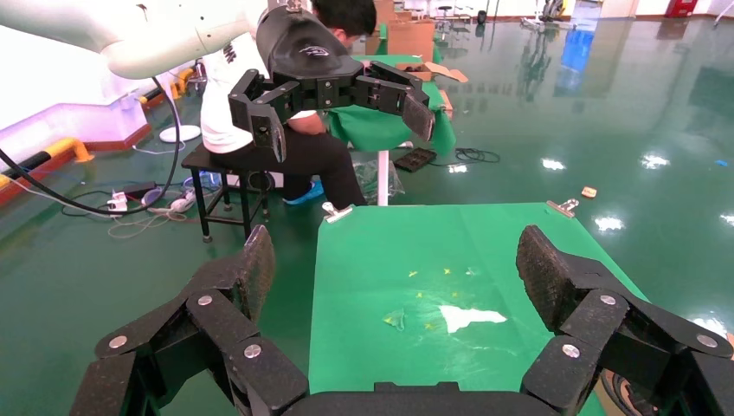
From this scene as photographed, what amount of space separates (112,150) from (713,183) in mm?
4209

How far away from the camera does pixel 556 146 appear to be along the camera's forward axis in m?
2.947

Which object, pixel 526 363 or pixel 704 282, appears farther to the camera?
pixel 704 282

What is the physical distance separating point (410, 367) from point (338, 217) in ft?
1.332

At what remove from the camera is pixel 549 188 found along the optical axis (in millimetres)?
2469

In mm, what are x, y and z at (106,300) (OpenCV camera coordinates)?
(-1175, 393, 1668)

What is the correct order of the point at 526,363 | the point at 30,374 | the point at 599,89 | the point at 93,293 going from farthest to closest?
the point at 599,89 → the point at 93,293 → the point at 30,374 → the point at 526,363

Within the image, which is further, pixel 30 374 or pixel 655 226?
pixel 655 226

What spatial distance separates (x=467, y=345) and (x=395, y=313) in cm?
12.9

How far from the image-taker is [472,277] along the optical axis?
0.712m

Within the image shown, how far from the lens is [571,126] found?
10.622 feet

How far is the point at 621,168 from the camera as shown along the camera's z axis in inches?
104.82

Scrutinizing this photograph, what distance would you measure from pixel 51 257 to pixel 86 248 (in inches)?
6.12

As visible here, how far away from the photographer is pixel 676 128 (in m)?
3.164

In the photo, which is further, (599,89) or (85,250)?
(599,89)

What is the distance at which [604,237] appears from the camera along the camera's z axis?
6.753 ft

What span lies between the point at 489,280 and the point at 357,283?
248mm

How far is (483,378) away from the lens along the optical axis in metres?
0.543

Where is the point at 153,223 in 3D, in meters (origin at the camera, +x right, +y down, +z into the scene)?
(-1.222, 0.062, 2.125)

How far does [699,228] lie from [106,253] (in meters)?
3.198

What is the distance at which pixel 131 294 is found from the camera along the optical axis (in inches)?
66.66

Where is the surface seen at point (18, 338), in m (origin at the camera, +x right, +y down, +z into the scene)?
(-1.408, 0.506, 1.503)

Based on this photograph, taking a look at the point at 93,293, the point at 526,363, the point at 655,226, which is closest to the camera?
the point at 526,363
